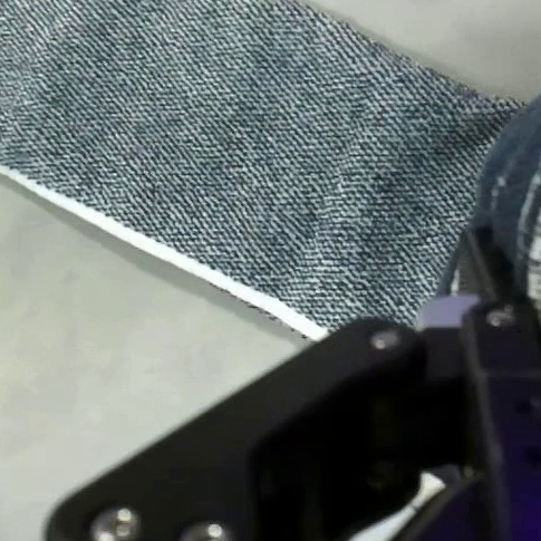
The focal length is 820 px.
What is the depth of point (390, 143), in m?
0.397
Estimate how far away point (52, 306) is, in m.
0.451
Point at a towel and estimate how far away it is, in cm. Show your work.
Position in the image: (235, 123)
Opposite edges: (228, 293), (308, 4)
Size in pixels = √((308 - 228)² + (293 - 4)²) = 300 px
True size ≈ 15.2 cm
Depth = focal length · true size / size in pixels = 820 · 15.2 / 300 = 41.5 cm
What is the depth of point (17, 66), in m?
0.453
